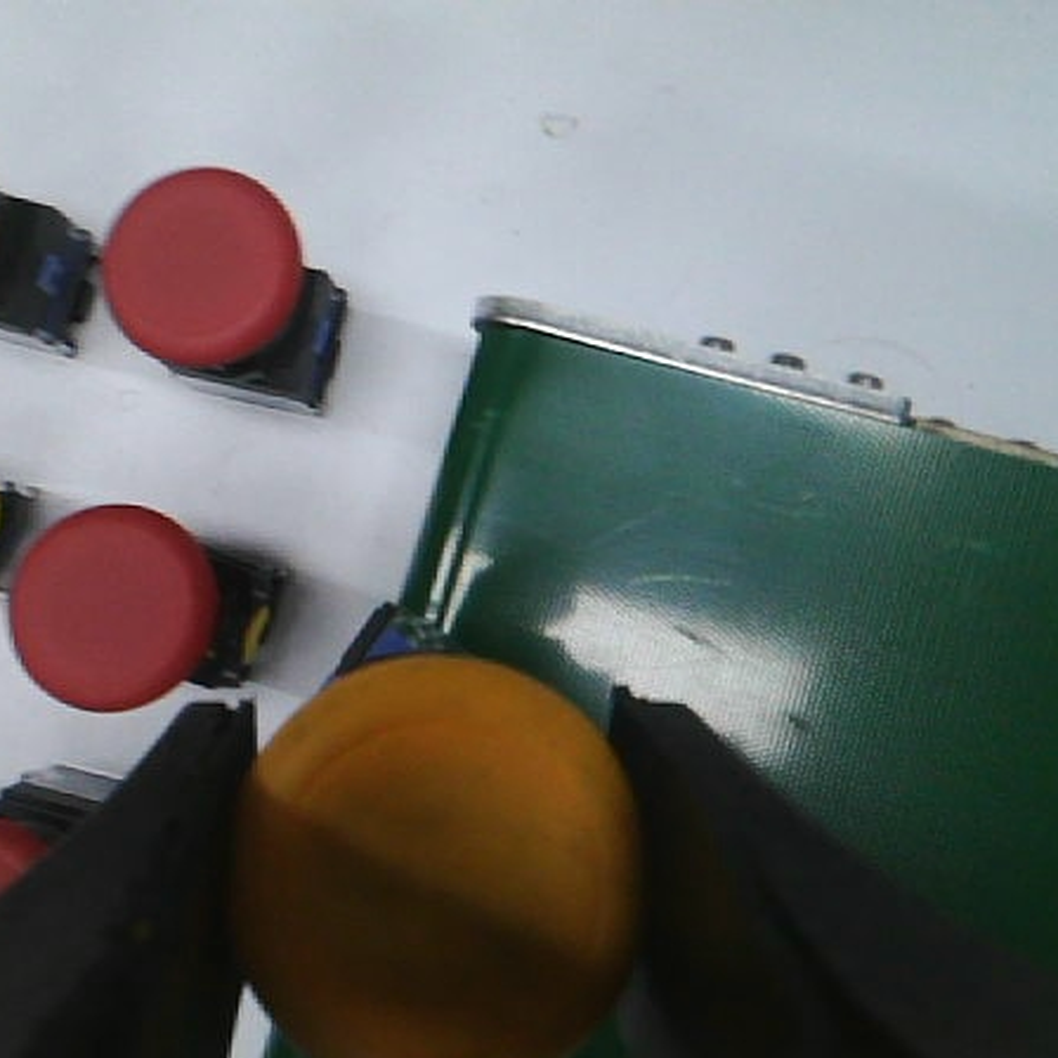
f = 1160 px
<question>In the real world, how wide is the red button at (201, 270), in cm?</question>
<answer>3.7 cm</answer>
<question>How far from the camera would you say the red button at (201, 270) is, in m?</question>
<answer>0.216 m</answer>
